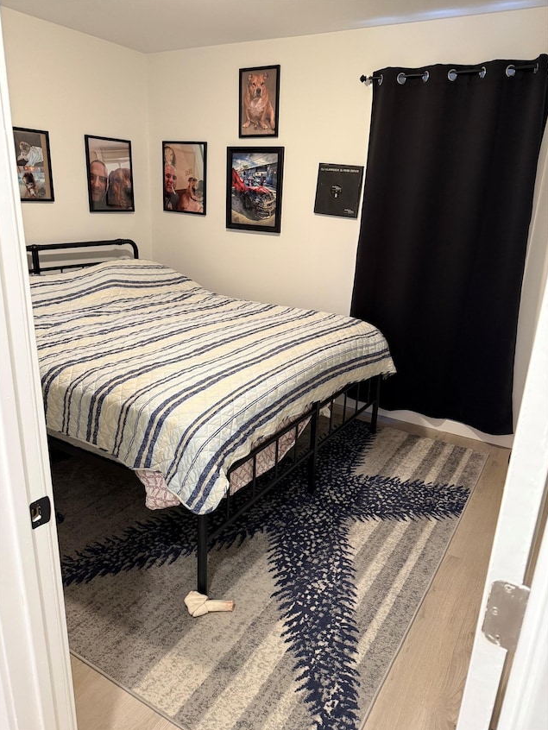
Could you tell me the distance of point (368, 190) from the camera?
10.6ft

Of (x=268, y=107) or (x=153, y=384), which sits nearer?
(x=153, y=384)

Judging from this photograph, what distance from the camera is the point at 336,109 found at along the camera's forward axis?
330 centimetres

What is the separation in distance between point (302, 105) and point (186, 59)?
101 centimetres

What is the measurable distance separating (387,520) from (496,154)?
2.01 meters

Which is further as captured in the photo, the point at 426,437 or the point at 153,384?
the point at 426,437

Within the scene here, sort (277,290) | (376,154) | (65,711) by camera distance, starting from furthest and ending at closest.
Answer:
(277,290) → (376,154) → (65,711)

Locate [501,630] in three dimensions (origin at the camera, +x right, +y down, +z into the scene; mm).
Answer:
(306, 357, 712)

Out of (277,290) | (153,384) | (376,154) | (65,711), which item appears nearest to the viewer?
(65,711)

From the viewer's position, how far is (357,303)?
3.43 m

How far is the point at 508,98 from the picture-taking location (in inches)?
108

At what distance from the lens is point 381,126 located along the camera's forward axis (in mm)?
3103

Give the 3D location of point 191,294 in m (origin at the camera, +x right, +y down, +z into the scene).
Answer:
(-0.57, -0.49, 3.66)

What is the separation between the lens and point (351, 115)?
128 inches

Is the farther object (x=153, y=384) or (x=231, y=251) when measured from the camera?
(x=231, y=251)

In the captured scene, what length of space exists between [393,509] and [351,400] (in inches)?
46.6

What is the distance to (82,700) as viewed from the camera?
5.20 ft

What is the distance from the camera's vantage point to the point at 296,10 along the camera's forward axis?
2.88m

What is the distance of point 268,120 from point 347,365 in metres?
1.85

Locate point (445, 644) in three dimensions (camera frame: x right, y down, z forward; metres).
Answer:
(0.59, 0.96, 1.83)

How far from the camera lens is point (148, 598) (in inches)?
77.9

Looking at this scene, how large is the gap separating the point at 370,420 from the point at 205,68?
8.85 feet

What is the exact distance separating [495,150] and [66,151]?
267 centimetres
